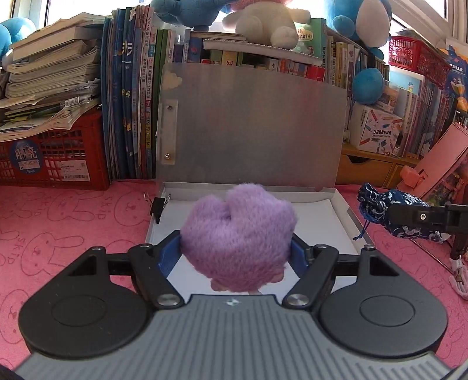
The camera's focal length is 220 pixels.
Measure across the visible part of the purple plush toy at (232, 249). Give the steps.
True size ~ 6.7 cm
Edges: (222, 290), (249, 184)
Size in pixels = sqrt((249 - 222)**2 + (290 - 184)**2) = 109 px
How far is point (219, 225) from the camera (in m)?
0.123
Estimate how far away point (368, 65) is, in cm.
35.2
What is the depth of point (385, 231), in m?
0.340
